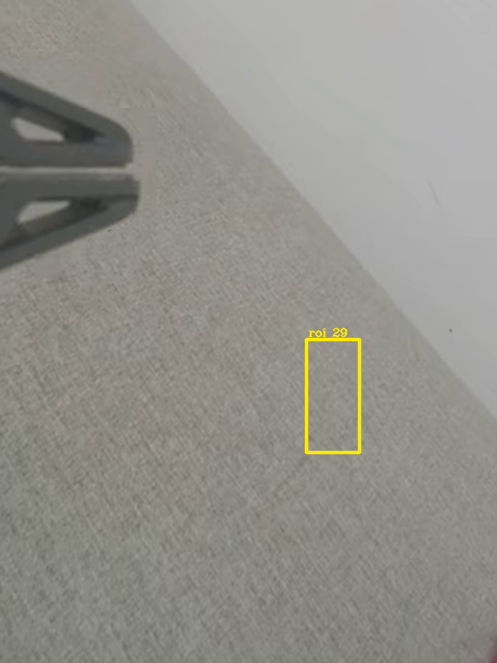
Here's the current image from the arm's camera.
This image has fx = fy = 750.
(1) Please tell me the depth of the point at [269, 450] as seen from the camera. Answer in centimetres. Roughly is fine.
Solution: 28 cm.
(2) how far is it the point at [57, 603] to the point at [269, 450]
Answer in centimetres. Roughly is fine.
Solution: 10 cm.
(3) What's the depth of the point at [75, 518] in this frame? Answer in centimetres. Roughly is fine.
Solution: 22 cm.
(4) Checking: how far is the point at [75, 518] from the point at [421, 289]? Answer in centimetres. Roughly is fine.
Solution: 47 cm.
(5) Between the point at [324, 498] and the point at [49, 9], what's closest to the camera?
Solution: The point at [324, 498].
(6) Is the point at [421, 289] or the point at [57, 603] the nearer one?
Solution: The point at [57, 603].
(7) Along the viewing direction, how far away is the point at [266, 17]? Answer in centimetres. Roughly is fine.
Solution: 62 cm.
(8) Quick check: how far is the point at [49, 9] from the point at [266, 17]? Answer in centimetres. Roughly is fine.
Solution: 29 cm.
